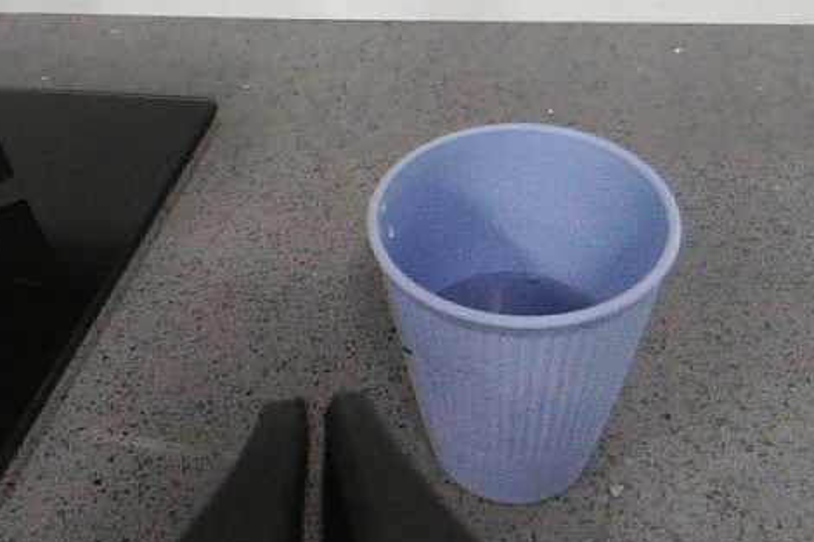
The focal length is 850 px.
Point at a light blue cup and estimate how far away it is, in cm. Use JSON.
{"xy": [527, 335], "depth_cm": 20.2}
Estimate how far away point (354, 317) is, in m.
0.353
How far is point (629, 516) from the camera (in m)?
0.275
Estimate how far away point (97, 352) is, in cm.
35.6
